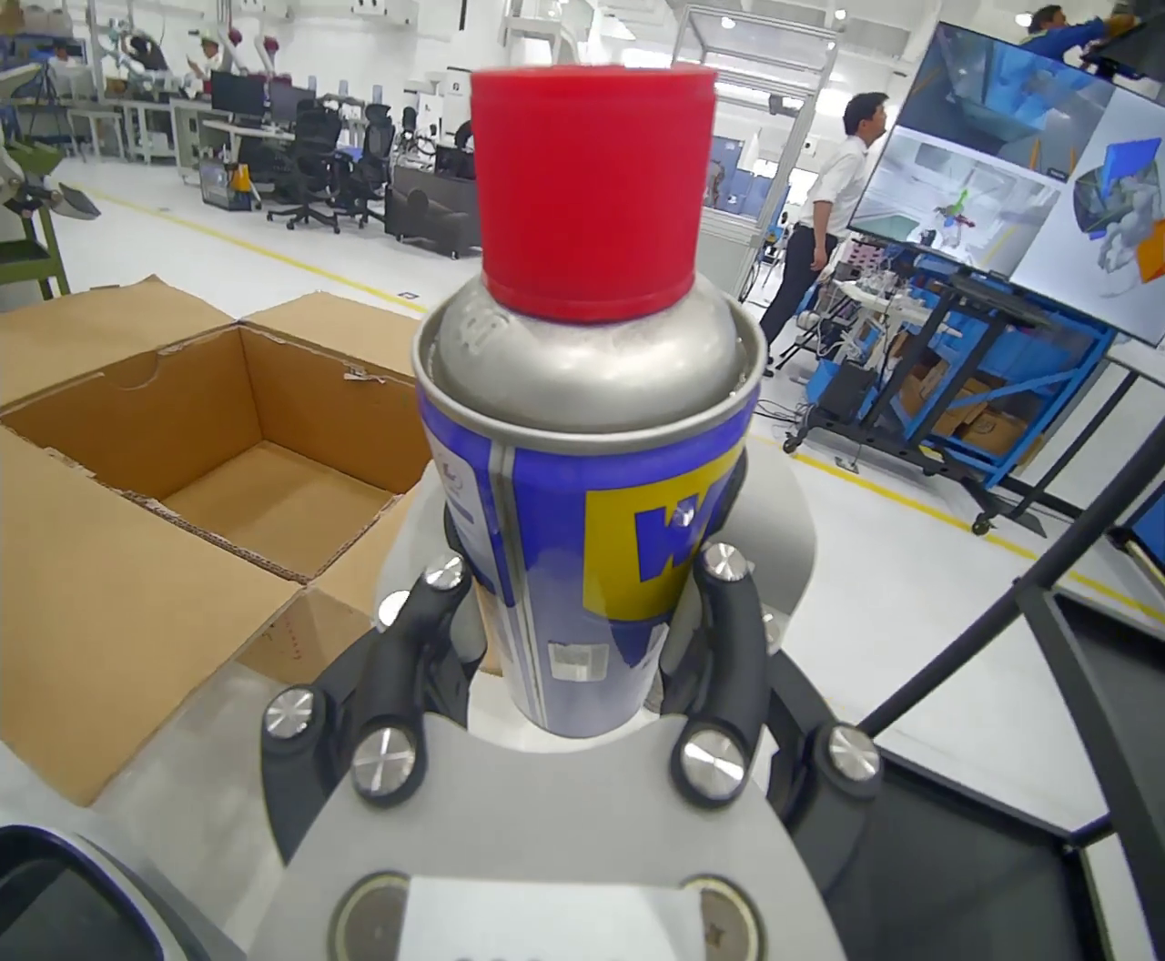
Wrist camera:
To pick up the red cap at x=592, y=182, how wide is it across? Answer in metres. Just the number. 0.033
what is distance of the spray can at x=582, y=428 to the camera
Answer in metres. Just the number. 0.067
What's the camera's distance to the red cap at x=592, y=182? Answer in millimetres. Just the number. 55
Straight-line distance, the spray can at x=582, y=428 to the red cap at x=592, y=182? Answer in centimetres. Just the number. 3.3
